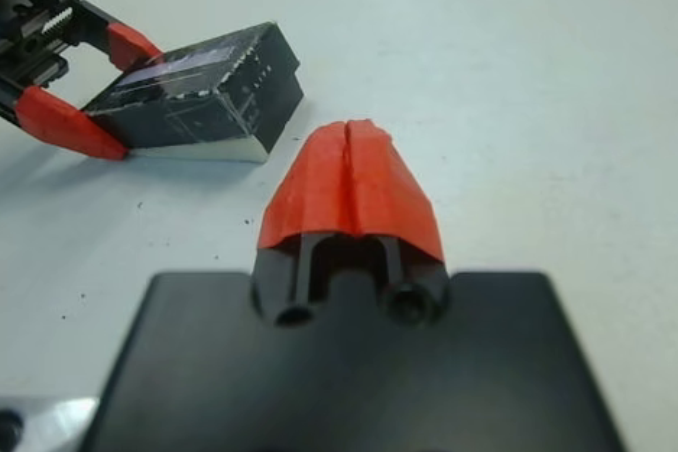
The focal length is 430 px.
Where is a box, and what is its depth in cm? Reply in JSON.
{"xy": [220, 97], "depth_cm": 17.9}
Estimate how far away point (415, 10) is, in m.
0.253
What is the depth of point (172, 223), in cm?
18.9
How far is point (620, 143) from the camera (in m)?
0.152
